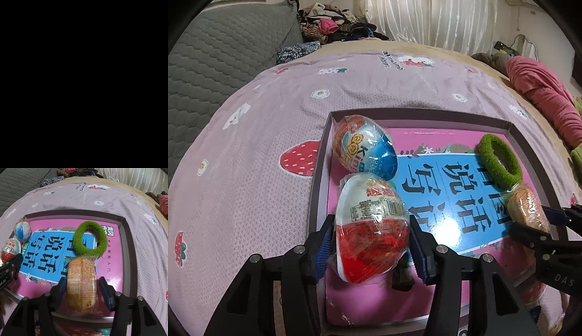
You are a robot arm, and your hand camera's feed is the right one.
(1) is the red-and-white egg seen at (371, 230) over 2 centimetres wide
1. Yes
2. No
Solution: 1
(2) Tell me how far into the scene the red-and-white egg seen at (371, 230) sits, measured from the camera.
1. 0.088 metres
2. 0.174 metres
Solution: 1
